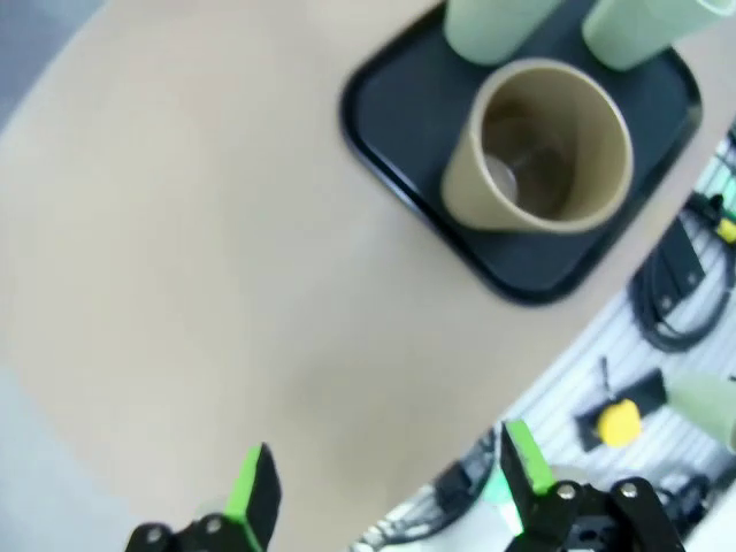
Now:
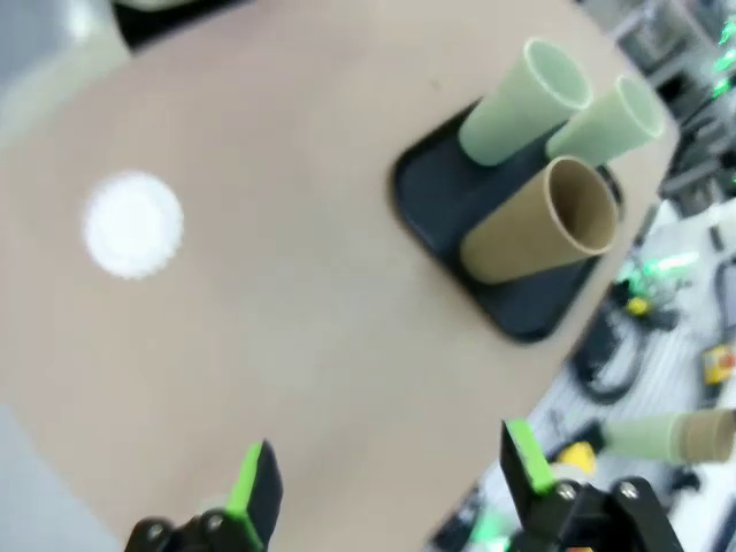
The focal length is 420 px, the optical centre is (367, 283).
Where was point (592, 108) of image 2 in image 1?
out of view
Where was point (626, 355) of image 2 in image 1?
[708, 292]
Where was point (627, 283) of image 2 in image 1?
[718, 200]
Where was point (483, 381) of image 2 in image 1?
[472, 353]
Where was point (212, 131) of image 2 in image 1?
[143, 96]
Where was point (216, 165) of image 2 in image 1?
[149, 132]
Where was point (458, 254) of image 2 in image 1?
[441, 192]
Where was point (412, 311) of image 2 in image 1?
[376, 271]
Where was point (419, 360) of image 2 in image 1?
[385, 330]
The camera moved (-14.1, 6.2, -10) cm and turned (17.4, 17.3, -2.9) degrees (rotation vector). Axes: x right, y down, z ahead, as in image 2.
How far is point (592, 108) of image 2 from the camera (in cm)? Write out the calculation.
In image 1: out of view, so can't triangulate
Depth by eye ≈ 42.8 cm
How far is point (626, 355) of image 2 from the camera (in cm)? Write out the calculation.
In image 1: (708, 292)
Lens distortion: too large to triangulate
Depth by eye ≈ 68.5 cm
